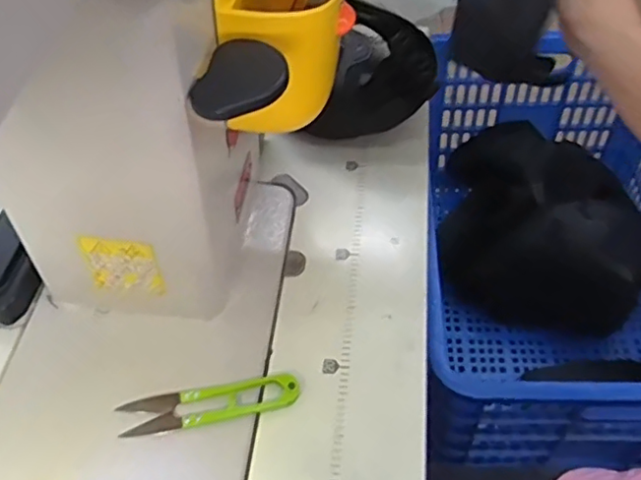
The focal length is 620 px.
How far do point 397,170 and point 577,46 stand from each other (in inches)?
7.29

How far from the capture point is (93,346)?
455 millimetres

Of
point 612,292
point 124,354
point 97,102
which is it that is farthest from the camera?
point 612,292

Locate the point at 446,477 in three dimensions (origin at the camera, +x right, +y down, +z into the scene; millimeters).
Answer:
(110, 208, 538)

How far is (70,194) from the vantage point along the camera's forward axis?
0.366 metres

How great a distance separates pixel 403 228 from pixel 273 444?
8.14 inches

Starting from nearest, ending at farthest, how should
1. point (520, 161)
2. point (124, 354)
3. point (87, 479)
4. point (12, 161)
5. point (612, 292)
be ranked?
point (12, 161) → point (87, 479) → point (124, 354) → point (612, 292) → point (520, 161)

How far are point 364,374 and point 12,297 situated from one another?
0.851ft

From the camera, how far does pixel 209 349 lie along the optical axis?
451 mm

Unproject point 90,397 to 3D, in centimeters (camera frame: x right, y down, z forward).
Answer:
(-15.9, 10.9, 43.1)

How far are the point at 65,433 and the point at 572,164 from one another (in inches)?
32.72

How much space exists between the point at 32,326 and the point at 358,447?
0.822ft

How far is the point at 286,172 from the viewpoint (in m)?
0.563

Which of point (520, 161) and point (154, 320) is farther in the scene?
point (520, 161)

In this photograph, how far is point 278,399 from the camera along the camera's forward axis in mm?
424

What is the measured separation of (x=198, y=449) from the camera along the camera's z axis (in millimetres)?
401

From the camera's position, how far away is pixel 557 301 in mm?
890

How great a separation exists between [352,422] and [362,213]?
0.600ft

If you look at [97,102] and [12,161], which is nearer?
[97,102]

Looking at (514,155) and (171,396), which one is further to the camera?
(514,155)

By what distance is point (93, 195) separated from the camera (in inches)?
14.42

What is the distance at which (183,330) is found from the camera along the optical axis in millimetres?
462

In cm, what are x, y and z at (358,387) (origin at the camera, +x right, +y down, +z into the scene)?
(2.7, 10.3, 43.0)
